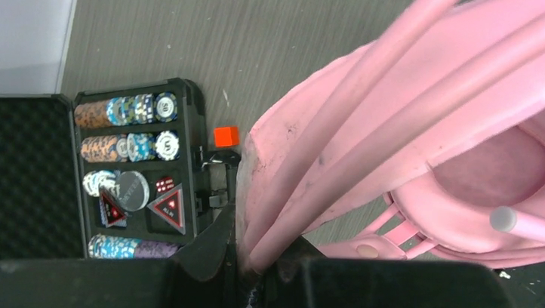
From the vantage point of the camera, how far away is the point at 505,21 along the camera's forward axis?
0.286 feet

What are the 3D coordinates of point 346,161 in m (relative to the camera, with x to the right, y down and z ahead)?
(0.019, 0.002, 0.085)

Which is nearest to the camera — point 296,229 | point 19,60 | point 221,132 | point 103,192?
point 296,229

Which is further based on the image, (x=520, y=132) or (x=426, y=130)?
(x=520, y=132)

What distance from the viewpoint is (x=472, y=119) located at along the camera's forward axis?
8.4cm

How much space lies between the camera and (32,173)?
480 mm

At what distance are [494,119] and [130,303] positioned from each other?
0.088 metres

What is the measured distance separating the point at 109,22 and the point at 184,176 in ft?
0.984

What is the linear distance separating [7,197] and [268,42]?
0.446m

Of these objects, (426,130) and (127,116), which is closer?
(426,130)

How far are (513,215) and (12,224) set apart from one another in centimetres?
60.1

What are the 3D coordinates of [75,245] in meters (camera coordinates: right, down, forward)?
(-0.321, 0.150, 0.509)

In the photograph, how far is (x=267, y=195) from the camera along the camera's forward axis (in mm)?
93

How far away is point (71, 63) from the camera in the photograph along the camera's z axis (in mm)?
558

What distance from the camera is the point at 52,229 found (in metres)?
0.496

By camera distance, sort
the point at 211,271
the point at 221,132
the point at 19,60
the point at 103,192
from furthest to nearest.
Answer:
the point at 19,60, the point at 103,192, the point at 221,132, the point at 211,271

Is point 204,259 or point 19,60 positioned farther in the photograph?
point 19,60

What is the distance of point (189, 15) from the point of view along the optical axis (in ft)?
1.531

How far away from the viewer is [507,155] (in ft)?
0.565

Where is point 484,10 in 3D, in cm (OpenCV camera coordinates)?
(5.7, -3.8, 9.1)

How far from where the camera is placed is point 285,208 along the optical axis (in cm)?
9.2

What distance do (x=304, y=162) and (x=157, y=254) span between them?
0.409 meters
